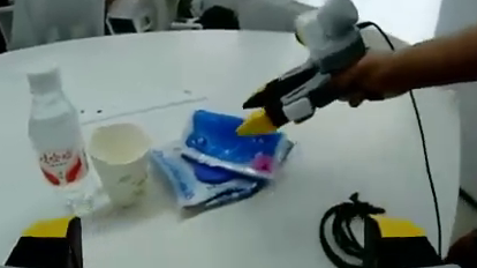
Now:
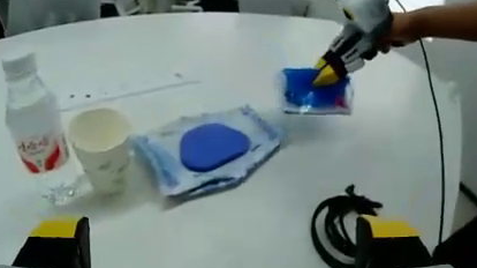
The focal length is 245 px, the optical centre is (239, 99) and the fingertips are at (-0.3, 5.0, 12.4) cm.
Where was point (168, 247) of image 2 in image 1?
[187, 255]
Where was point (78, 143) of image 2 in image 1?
[100, 156]
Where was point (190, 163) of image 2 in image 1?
[204, 176]
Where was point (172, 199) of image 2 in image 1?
[188, 209]
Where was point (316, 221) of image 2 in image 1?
[324, 226]
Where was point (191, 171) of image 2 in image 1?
[205, 183]
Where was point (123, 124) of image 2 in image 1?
[143, 138]
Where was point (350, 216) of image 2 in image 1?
[356, 221]
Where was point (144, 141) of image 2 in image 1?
[160, 155]
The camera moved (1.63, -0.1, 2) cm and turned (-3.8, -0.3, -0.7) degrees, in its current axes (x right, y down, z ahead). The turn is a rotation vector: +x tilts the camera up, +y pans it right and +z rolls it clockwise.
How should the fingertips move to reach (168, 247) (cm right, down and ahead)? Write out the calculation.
Match in image 1: (187, 255)
Lens distortion: too large to triangulate
Estimated depth: about 20.8 cm
Right of the camera: about -7.2 cm
Down from the camera: about 15.0 cm
From the fingertips = (right, down, depth) - fingertips = (-7.2, 15.0, 20.8) - (-0.3, 5.0, 12.4) = (-6.9, 10.0, 8.4) cm
Between the fingers? no
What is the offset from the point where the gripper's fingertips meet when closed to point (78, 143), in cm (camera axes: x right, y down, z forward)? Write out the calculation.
Match in image 1: (100, 156)
Lens distortion: too large to triangulate
Estimated depth: about 20.7 cm
Right of the camera: about -16.3 cm
Down from the camera: about 4.5 cm
From the fingertips = (right, down, depth) - fingertips = (-16.3, 4.5, 20.7) - (-0.3, 5.0, 12.4) = (-16.0, -0.5, 8.3) cm
Between the fingers? no
